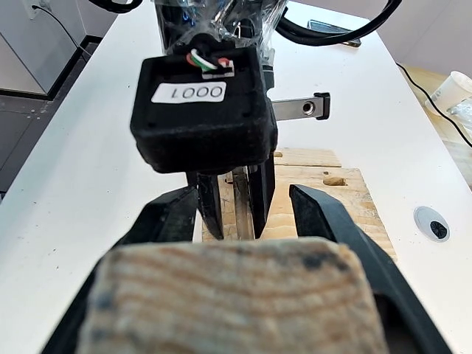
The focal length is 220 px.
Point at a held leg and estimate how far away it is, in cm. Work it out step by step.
Location: (228, 295)
Opposite edges: (88, 295), (372, 295)
Apparent size = 372 - 88 = 284 px
True size ≈ 6.7 cm
Depth = focal length * true size / apparent size = 220 * 6.7 / 284 = 5.2 cm
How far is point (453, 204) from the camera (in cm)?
34.7
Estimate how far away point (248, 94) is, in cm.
8.4
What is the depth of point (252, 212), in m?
0.147
